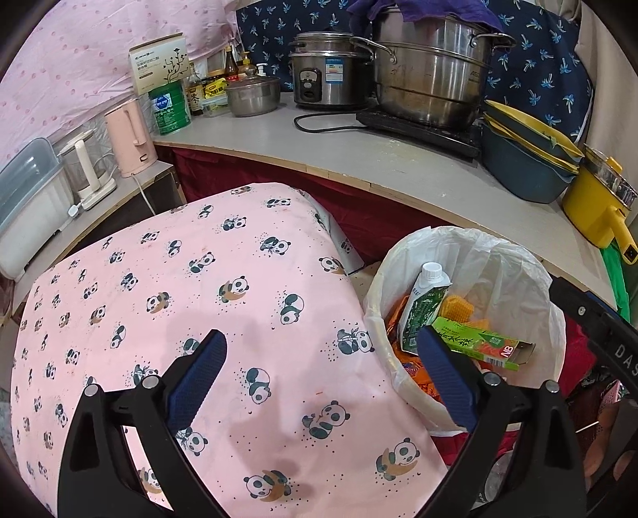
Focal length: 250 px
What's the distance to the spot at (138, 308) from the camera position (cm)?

23.7cm or so.

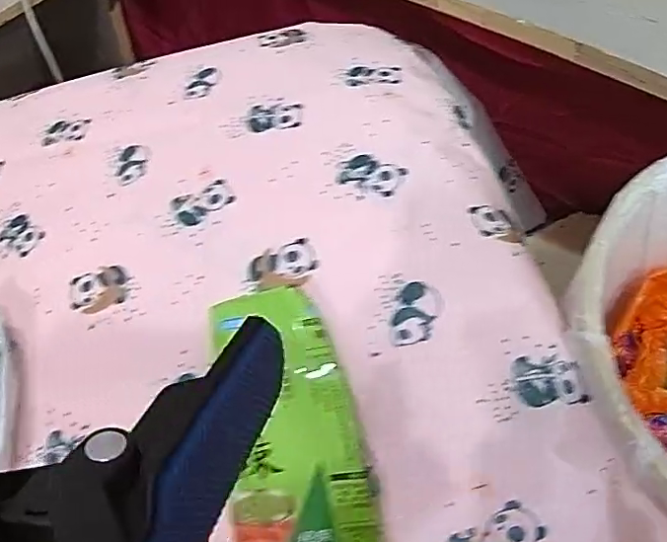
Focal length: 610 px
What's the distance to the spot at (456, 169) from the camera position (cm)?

32.4cm or so.

